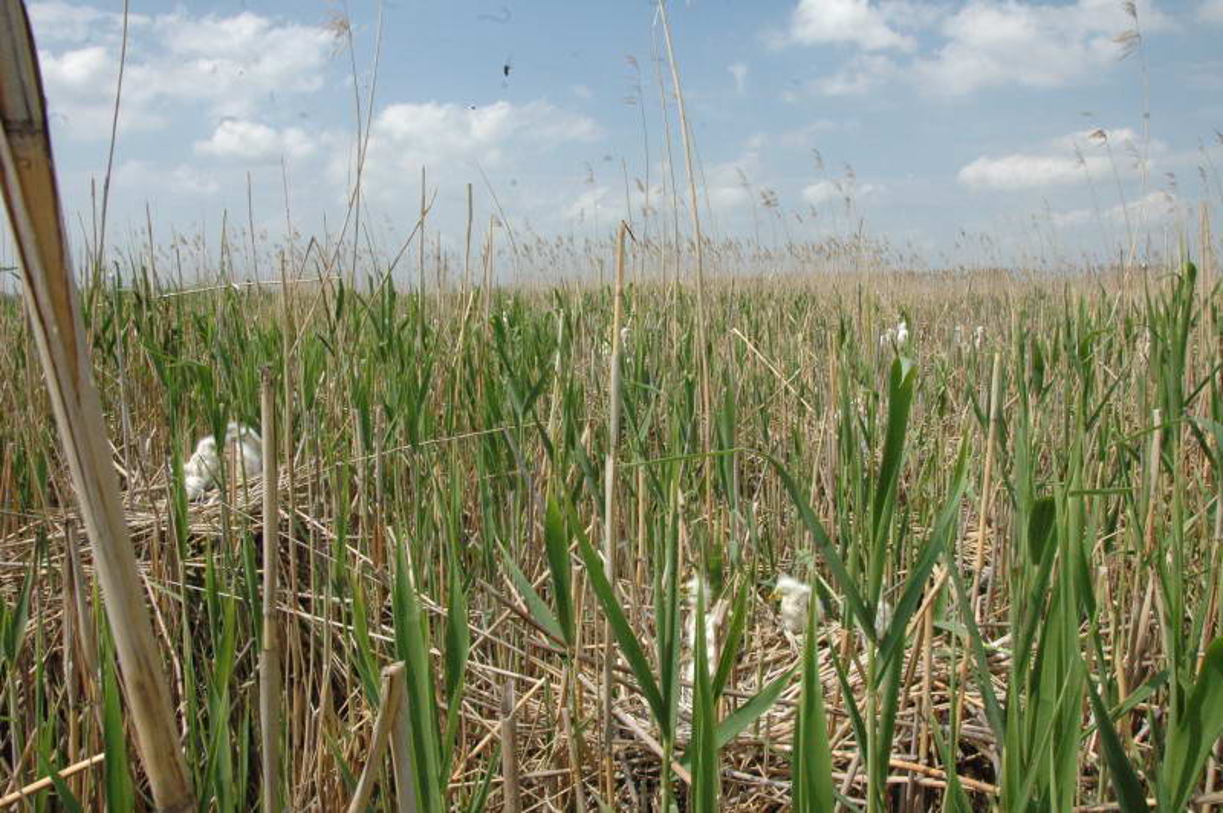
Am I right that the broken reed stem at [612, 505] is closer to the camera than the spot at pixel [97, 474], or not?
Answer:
nope
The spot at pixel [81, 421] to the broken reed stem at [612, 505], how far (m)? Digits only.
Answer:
1.16
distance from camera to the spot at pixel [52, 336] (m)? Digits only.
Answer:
1.34
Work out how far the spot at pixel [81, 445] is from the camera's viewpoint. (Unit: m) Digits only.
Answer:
1.36
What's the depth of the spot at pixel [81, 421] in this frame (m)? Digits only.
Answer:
1.36
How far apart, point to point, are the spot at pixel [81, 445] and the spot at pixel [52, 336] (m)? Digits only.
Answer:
0.12
